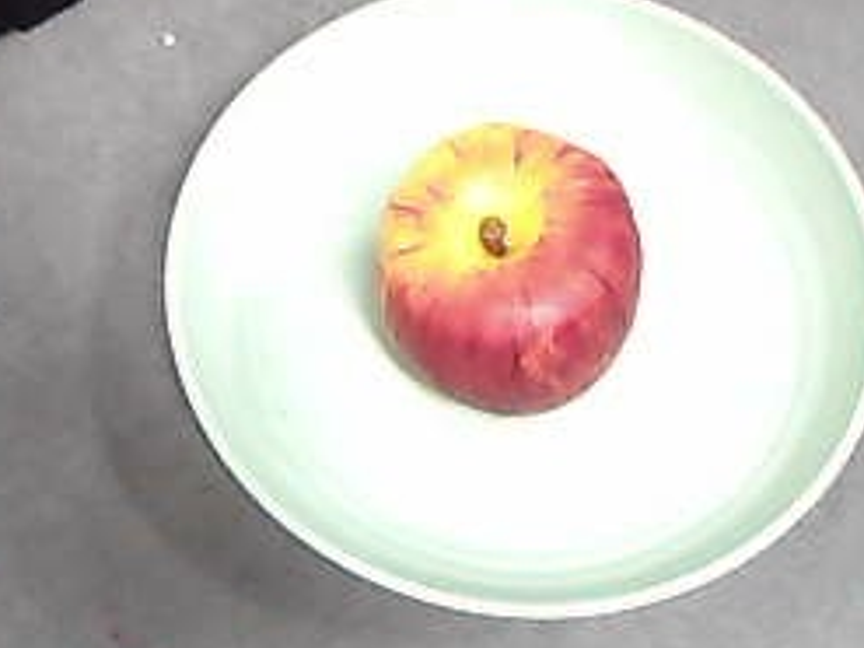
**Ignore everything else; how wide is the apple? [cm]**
6.7

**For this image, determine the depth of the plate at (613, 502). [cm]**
43.6

